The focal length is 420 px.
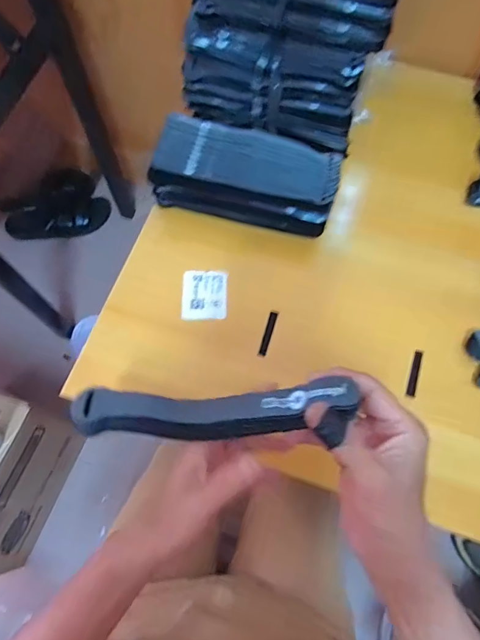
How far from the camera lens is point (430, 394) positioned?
60.8cm

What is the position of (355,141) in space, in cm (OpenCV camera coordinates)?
(18.7, -28.9, 68.4)

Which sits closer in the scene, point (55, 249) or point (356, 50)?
point (356, 50)

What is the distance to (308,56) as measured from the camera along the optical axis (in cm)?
46.9

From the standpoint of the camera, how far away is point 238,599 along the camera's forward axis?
392 mm

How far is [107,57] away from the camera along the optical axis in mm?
808

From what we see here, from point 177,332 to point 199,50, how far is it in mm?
323

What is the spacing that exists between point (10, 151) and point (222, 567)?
1.05 meters

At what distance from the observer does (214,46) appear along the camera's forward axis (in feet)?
1.56

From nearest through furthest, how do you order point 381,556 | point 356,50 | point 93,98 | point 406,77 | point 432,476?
point 381,556 < point 356,50 < point 432,476 < point 406,77 < point 93,98

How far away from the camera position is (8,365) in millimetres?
1016

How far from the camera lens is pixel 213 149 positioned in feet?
1.54

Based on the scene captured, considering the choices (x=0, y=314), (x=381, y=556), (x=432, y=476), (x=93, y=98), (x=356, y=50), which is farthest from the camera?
(x=0, y=314)

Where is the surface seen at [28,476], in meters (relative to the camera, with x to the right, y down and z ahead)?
(-0.357, 0.264, 0.716)

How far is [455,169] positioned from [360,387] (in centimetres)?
51.5

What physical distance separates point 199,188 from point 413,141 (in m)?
0.38

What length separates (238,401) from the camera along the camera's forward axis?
0.28 meters

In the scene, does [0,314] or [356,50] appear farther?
[0,314]

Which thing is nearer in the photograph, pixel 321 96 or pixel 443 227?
pixel 321 96

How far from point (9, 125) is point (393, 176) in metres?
0.91

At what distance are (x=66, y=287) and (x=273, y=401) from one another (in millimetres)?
929

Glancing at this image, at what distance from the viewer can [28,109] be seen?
103.1 centimetres

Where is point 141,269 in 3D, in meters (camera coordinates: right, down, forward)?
(-0.115, -0.058, 0.493)
